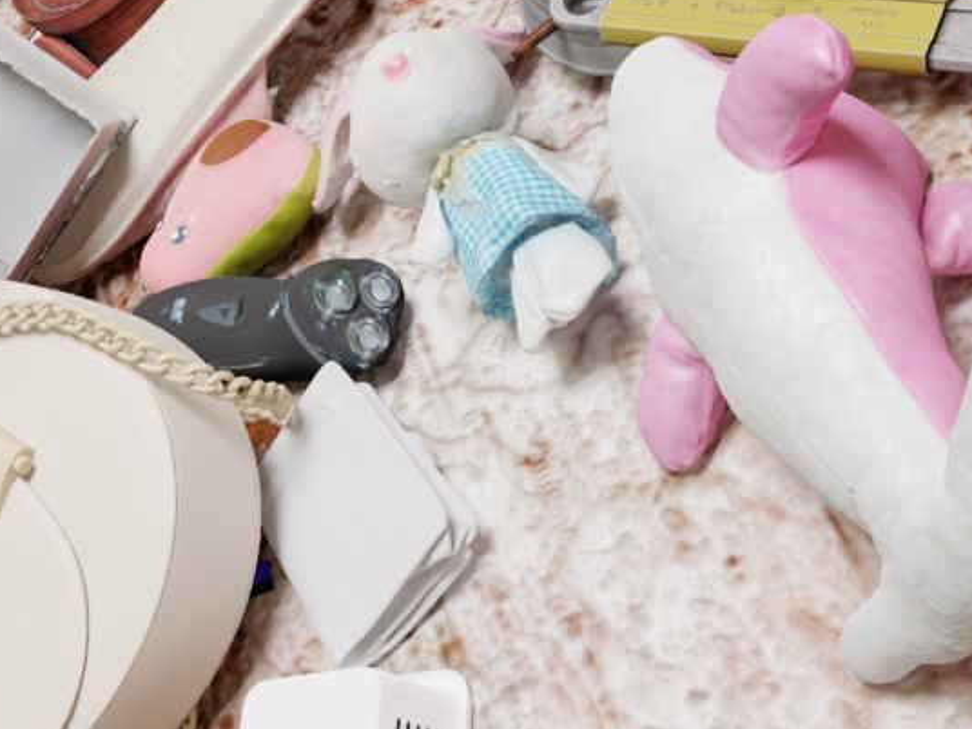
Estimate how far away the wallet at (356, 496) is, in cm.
69.2
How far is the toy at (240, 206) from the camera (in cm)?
82.3
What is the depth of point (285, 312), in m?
0.73
